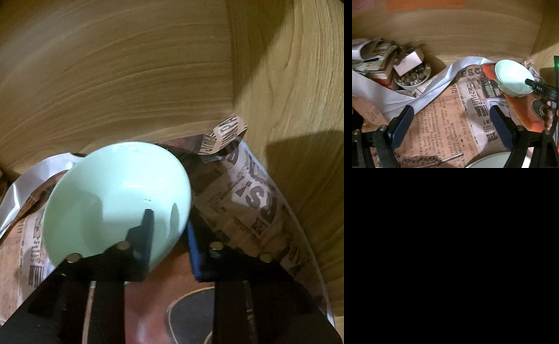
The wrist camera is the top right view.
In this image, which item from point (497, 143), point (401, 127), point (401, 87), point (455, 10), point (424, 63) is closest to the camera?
point (401, 127)

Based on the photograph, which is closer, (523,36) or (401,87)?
(401,87)

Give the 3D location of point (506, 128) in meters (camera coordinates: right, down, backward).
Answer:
(0.042, 0.038, -0.075)

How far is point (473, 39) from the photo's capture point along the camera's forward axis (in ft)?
0.96

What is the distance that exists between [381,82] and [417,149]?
172 mm

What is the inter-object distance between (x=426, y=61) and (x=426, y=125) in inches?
7.17

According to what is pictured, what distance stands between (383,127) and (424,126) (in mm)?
155

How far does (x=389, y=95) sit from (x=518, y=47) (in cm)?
46.1

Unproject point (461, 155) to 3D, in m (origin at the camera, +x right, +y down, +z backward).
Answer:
(0.012, 0.143, -0.172)

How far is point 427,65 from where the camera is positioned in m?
0.27

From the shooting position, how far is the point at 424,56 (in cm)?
27.8

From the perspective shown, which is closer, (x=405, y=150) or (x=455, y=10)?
(x=405, y=150)

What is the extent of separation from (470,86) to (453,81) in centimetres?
5.3

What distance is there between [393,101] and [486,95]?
0.25 m

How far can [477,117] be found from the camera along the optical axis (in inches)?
9.38

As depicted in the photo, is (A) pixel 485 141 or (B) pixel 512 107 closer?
(A) pixel 485 141

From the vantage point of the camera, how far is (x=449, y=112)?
0.797 ft

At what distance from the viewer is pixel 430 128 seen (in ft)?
0.69

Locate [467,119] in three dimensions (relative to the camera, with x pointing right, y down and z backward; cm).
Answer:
(2.7, 8.3, -23.2)

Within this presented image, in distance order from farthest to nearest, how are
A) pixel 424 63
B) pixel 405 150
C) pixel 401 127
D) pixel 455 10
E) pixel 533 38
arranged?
pixel 533 38 → pixel 424 63 → pixel 455 10 → pixel 405 150 → pixel 401 127

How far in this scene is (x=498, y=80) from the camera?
0.955 ft

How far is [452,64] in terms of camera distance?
29.4 centimetres

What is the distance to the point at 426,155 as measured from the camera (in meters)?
0.17
